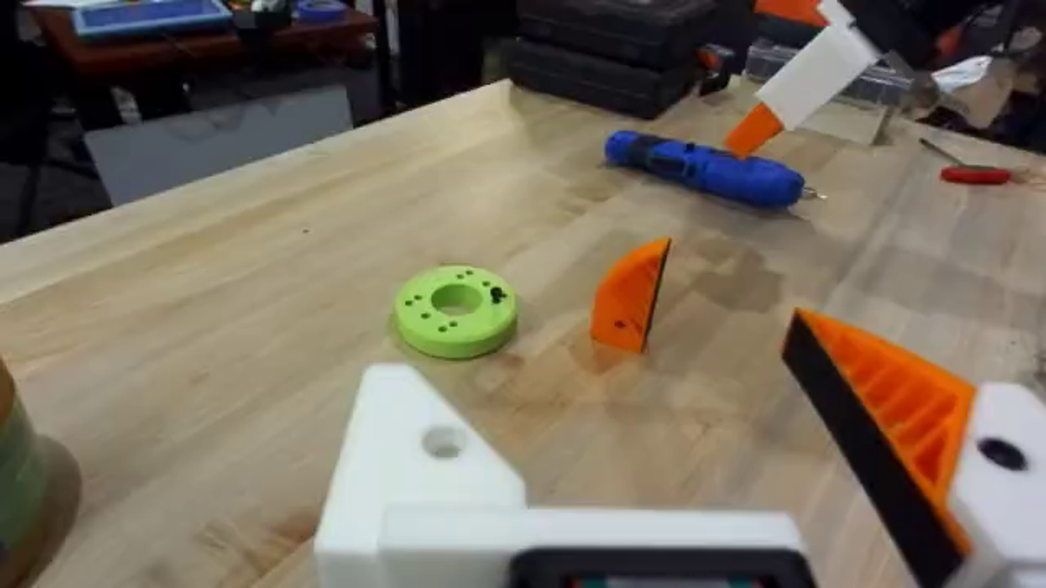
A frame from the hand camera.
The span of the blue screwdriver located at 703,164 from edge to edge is 0.046 m.
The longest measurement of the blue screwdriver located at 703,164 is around 0.208 m.
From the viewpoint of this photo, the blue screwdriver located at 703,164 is 0.607 m away.
